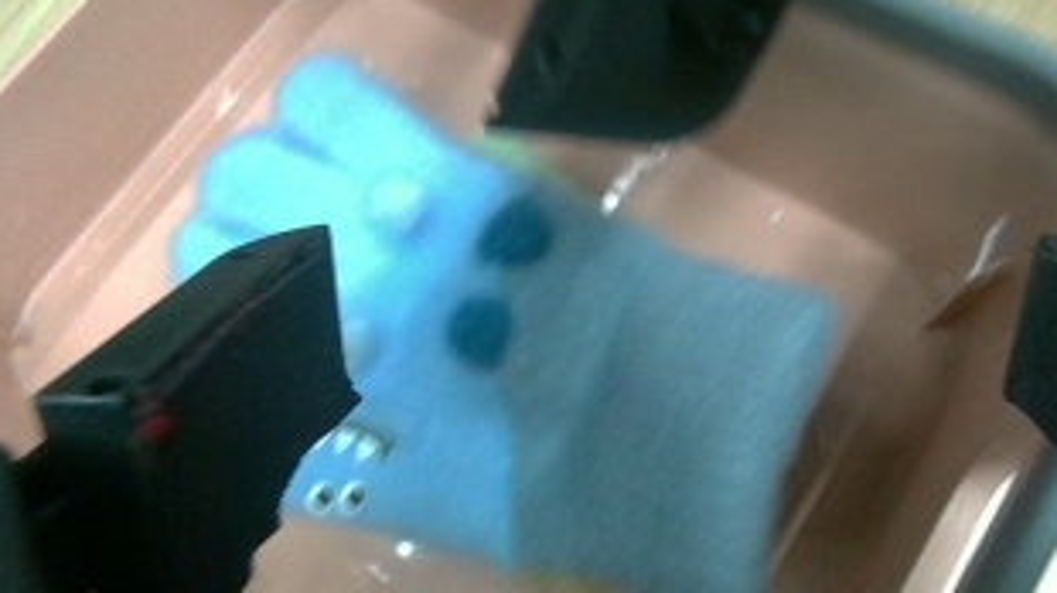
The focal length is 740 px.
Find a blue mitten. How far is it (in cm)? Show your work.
Location: (588, 369)
Edge pixels: (408, 535), (574, 203)
Size in pixels = sqrt((574 - 408)^2 + (535 - 203)^2) = 371 px
Actual size ≈ 7.0 cm
Distance = focal length * actual size / size in pixels = 740 * 7.0 / 371 = 14.0 cm
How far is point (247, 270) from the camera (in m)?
0.072
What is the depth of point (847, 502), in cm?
17.6
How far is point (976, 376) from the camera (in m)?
0.162
